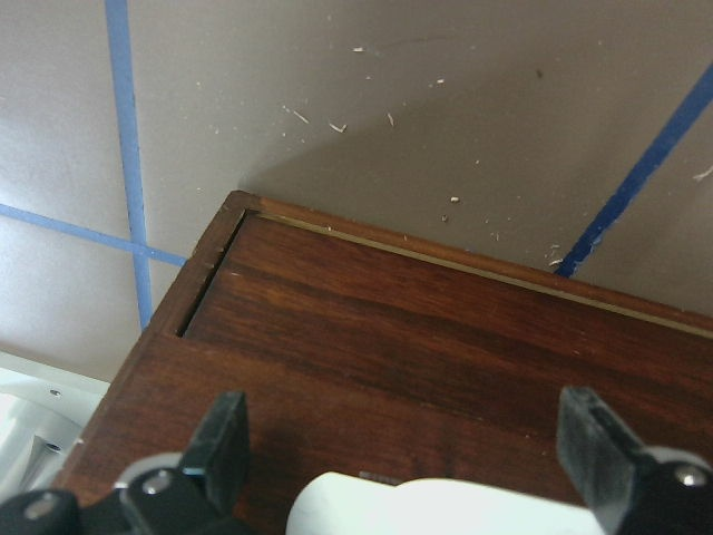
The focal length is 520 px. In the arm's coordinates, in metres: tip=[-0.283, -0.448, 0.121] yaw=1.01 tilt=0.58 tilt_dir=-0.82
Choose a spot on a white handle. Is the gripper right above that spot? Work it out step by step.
White handle: pixel (446, 507)
Spot straight below the gripper: (435, 169)
Offset right in the image ≈ 0.018 m
Offset up in the image ≈ -0.048 m
Image right, in the arm's axes = (cos(yaw), sin(yaw)) = (cos(1.01), sin(1.01)) = (0.532, 0.847)
Image up, in the arm's axes = (-sin(yaw), cos(yaw)) = (-0.847, 0.532)
Move = offset right * image right + offset up * image up = 0.018 * (0.532, 0.847) + (-0.048) * (-0.847, 0.532) = (0.050, -0.010) m
Target = tip + move = (-0.283, -0.448) + (0.050, -0.010) = (-0.233, -0.458) m
Distance to move = sqrt(0.050^2 + (-0.010)^2) = 0.051 m
Lined up (within 0.02 m)? 0.051 >= 0.02, so no
